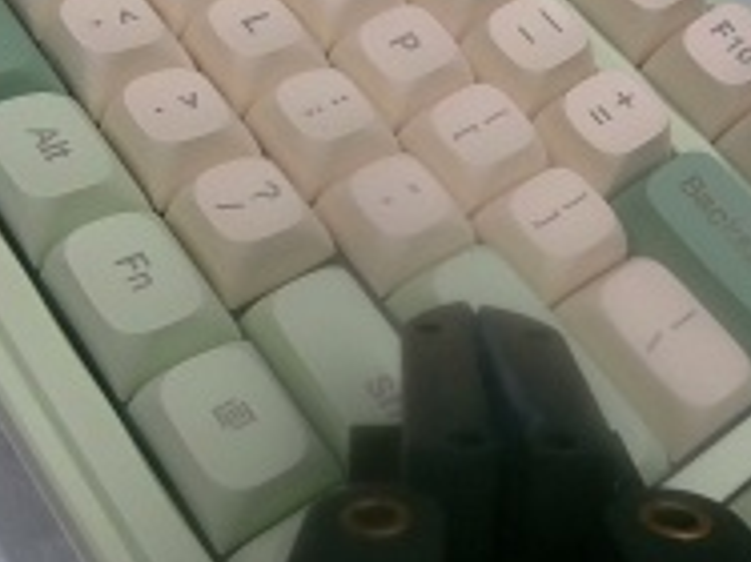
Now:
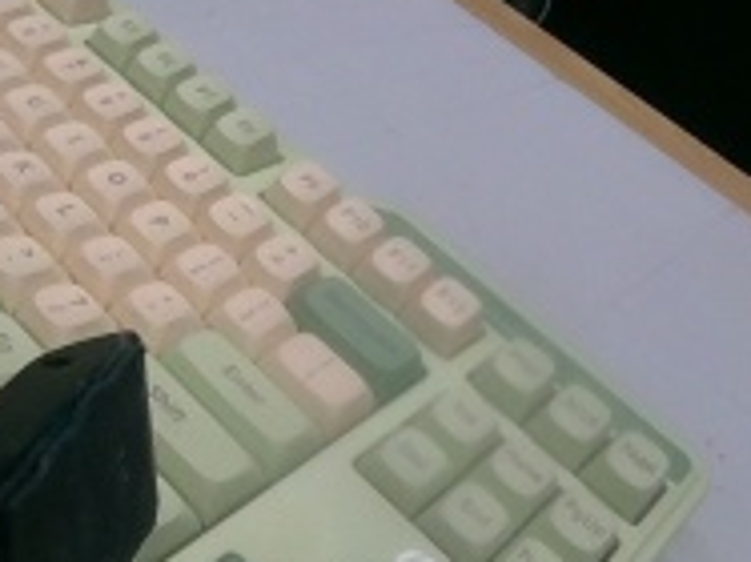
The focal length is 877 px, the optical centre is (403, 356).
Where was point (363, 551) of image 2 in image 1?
out of view
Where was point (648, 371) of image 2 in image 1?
out of view
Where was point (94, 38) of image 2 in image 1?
out of view
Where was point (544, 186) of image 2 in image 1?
out of view
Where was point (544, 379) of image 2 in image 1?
out of view
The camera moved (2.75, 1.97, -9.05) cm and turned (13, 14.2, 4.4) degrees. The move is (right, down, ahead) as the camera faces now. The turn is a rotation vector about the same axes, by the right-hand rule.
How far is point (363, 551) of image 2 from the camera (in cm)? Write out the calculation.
Same point in image 1: out of view, so can't triangulate
Depth by eye ≈ 19.1 cm
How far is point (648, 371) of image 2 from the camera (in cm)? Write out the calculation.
Same point in image 1: out of view, so can't triangulate
Depth by eye ≈ 32.2 cm
